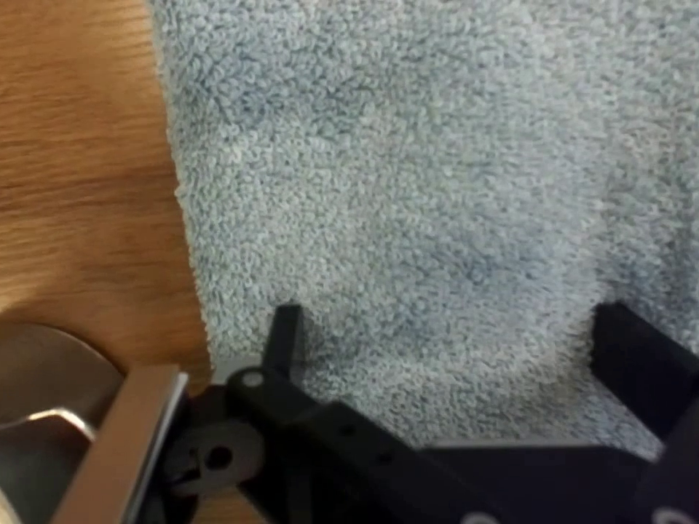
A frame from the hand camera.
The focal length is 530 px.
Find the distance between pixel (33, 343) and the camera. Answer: 16.8 centimetres, roughly.
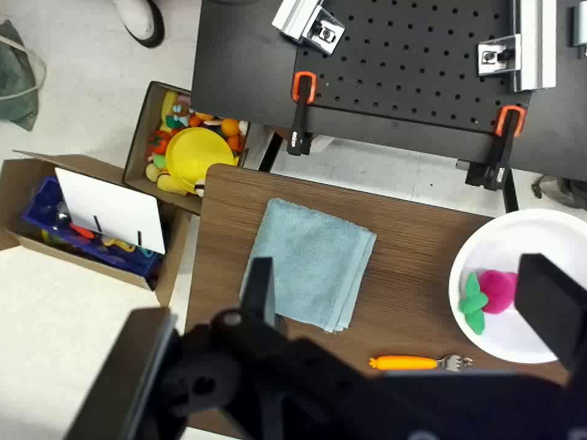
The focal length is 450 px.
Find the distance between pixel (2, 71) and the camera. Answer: 135.9 centimetres, roughly.
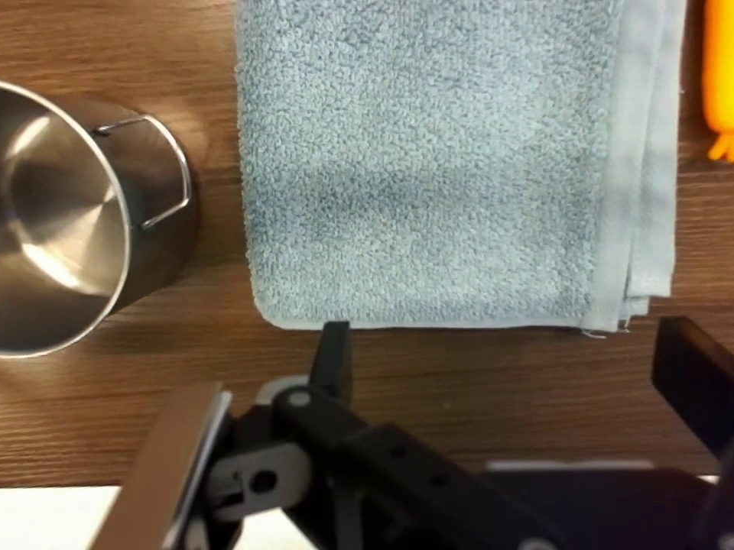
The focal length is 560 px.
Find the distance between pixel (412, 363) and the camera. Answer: 26.0 centimetres, roughly.
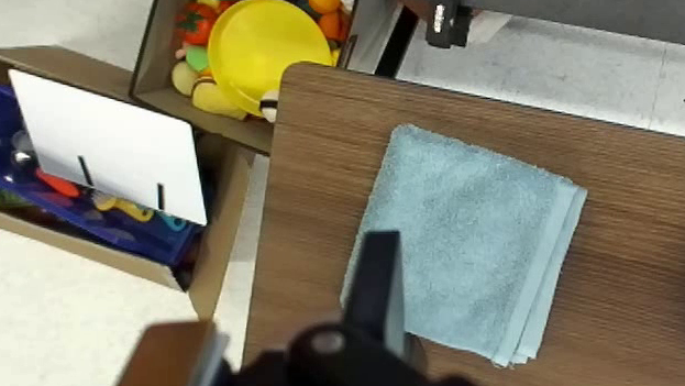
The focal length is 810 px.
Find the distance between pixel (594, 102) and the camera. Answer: 125.9 centimetres, roughly.
